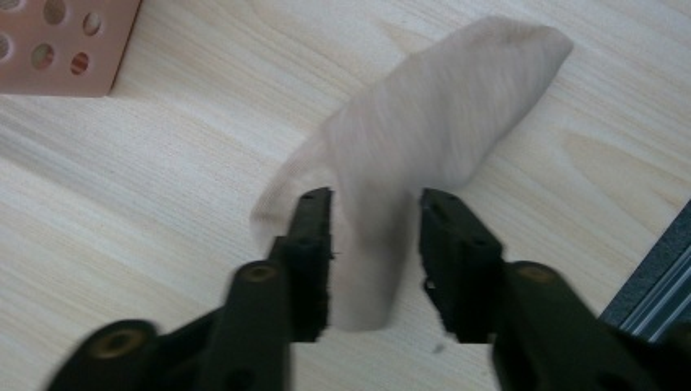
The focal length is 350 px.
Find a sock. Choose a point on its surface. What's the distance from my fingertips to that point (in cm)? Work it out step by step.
Where the fingertips would meet: at (372, 222), depth ≈ 11.2 cm
Sock: at (440, 114), depth ≈ 12.3 cm
Ahead = object depth - fingertip depth = 12.3 - 11.2 = 1.1 cm
Right of the fingertips ≈ 2.5 cm
Down from the fingertips ≈ -3.7 cm
Total distance = sqrt(ahead^2 + right^2 + down^2) = sqrt(1.1^2 + 2.5^2 + (-3.7)^2) = 4.6 cm
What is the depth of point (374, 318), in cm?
16.4
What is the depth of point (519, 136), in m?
0.144
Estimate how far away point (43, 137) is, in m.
0.161
